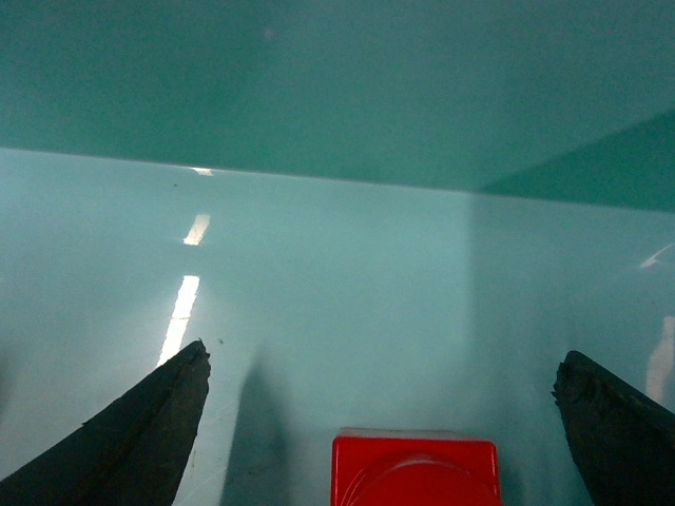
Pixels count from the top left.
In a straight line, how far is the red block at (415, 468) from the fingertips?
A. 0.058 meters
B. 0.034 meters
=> B
